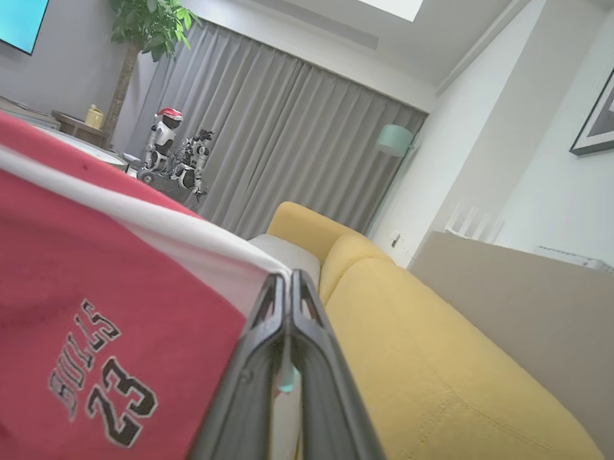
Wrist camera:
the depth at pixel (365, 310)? 30 in
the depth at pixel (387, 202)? 128 in
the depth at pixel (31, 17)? 81 in
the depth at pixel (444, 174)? 73 in
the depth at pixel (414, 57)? 124 in
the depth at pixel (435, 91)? 136 in
